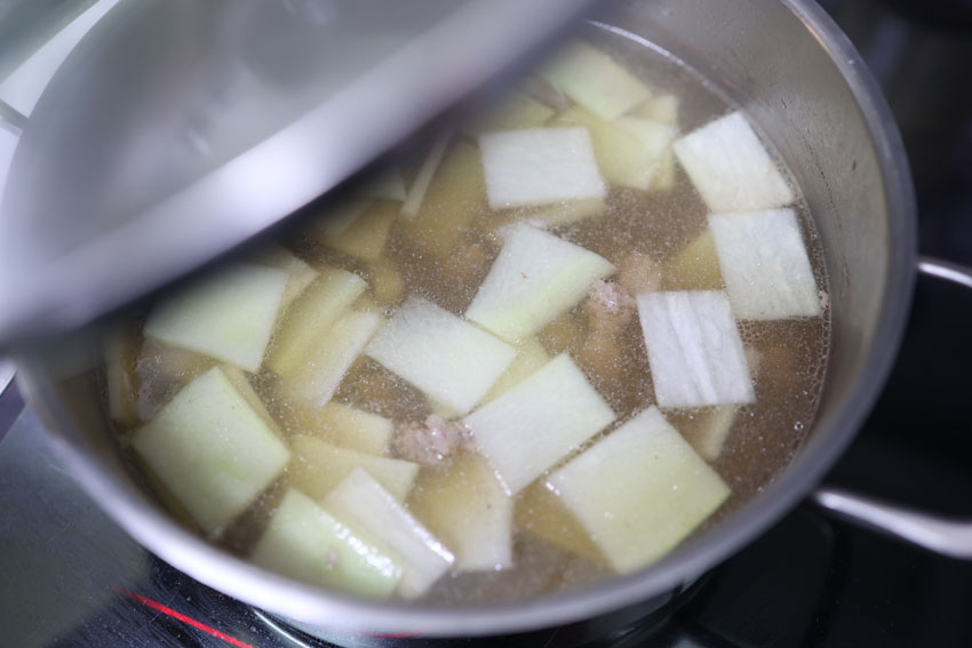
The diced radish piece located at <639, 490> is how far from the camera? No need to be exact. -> 13 inches.
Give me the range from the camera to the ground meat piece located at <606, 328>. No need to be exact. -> 14 inches.
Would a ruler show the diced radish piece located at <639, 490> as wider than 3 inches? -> Nope.
